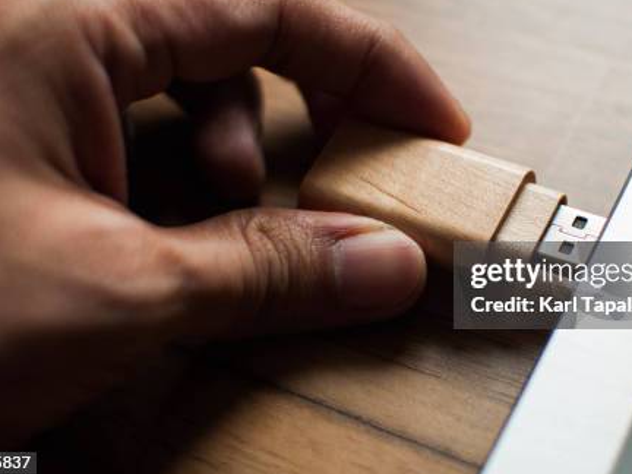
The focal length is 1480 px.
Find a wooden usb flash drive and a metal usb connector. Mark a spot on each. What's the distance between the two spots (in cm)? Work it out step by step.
Wooden usb flash drive: pixel (436, 192), depth ~ 23.6 cm
Metal usb connector: pixel (571, 236), depth ~ 23.3 cm
Offset in the image plane ~ 2.2 cm
Depth offset = 23.6 - 23.3 = 0.3 cm
Total distance = sqrt(offset in the image plane**2 + depth offset**2) = sqrt(2.2**2 + 0.3**2) = 2.2 cm
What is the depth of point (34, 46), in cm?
22.2
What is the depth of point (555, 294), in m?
0.232
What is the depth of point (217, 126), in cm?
25.5
